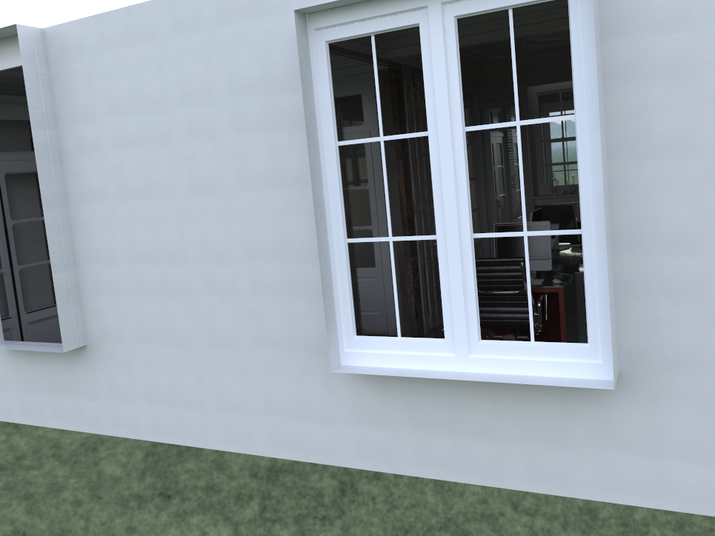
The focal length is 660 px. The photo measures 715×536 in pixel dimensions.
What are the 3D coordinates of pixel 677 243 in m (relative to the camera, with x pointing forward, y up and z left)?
(3.05, 0.11, -1.50)

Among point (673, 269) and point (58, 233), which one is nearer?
point (673, 269)

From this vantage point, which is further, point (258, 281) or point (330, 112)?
point (258, 281)

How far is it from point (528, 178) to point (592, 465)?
5786mm

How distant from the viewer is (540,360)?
331 cm

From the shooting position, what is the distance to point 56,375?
5.17 meters

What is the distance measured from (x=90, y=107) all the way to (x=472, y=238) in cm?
288

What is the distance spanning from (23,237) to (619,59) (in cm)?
594

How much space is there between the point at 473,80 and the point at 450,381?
18.7 ft

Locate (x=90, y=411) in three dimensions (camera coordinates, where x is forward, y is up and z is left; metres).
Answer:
(5.07, -1.09, 2.04)

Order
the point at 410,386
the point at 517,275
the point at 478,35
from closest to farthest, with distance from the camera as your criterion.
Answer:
the point at 410,386 → the point at 517,275 → the point at 478,35

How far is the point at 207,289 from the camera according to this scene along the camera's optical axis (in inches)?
171

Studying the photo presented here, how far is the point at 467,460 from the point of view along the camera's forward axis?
12.2ft

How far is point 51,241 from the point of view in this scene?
4683 millimetres

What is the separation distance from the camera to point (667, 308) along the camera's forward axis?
123 inches

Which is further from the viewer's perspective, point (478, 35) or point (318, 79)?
point (478, 35)

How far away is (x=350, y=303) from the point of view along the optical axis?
3.76 metres

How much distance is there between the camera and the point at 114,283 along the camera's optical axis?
472 cm

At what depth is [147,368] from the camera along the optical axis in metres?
4.72

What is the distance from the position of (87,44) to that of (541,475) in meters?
3.98

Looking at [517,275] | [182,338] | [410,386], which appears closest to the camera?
[410,386]

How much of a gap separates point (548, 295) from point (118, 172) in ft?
13.0

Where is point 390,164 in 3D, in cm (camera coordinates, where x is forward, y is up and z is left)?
(972, 154, -50)
